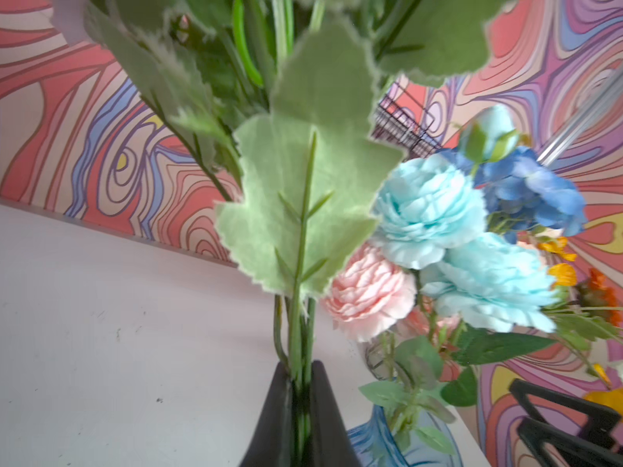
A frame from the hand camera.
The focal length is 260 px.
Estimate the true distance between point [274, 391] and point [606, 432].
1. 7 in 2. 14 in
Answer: 2
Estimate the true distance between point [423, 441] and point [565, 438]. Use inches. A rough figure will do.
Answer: 4 in.
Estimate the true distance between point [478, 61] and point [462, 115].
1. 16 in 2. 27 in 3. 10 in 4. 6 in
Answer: 2
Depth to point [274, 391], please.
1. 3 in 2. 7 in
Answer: 1
